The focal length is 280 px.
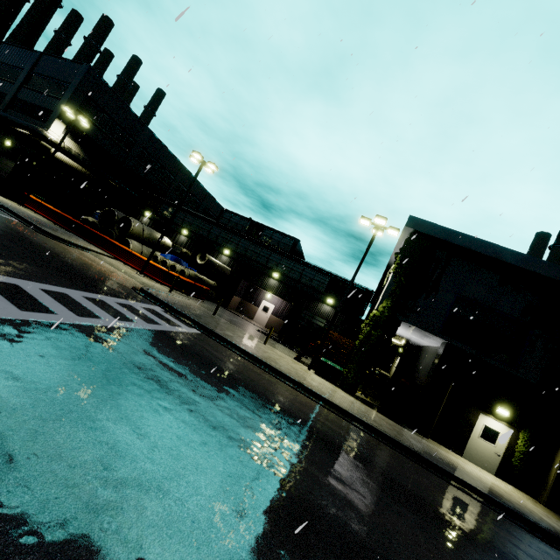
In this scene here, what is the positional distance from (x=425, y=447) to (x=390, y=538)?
8.76 metres

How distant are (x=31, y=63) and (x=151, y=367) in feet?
135

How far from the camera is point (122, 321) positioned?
9125 mm

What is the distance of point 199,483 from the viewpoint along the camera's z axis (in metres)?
4.00

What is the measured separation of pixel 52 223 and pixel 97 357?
86.0 ft

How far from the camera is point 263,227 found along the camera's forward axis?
1302 inches

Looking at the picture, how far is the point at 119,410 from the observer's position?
184 inches

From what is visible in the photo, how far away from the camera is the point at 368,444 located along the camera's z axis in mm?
9516

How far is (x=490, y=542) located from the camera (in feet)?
22.5

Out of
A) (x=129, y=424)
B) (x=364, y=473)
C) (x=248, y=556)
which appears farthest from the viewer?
(x=364, y=473)

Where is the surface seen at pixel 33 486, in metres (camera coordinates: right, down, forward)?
(-2.50, 2.10, 2.84)

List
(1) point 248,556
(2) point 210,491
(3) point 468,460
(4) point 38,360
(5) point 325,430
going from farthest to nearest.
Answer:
(3) point 468,460 > (5) point 325,430 > (4) point 38,360 > (2) point 210,491 > (1) point 248,556

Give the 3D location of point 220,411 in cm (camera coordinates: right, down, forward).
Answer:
(-138, 303, 645)

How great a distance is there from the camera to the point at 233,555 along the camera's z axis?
10.5 feet

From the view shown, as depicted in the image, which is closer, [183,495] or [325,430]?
[183,495]

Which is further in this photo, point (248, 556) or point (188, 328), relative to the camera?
point (188, 328)

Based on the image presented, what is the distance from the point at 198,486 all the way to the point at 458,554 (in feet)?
18.5

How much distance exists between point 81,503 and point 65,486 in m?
0.28

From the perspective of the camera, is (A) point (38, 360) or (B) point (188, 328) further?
(B) point (188, 328)

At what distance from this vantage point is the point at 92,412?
14.1 ft

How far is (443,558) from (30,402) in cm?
751

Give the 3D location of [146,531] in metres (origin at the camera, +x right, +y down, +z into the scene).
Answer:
(-1.42, 2.67, 2.97)

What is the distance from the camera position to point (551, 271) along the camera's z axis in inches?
547
